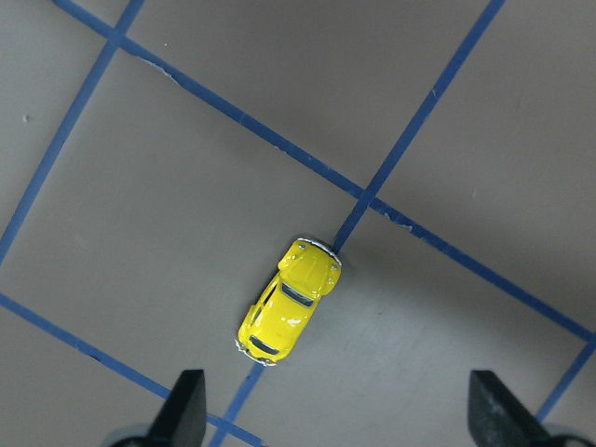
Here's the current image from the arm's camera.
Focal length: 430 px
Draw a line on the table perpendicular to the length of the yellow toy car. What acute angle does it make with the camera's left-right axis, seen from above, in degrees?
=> roughly 33 degrees
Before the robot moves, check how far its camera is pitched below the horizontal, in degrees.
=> roughly 82 degrees
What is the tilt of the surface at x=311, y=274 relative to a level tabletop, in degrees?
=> roughly 21 degrees
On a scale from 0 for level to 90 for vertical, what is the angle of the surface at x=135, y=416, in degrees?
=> roughly 0 degrees
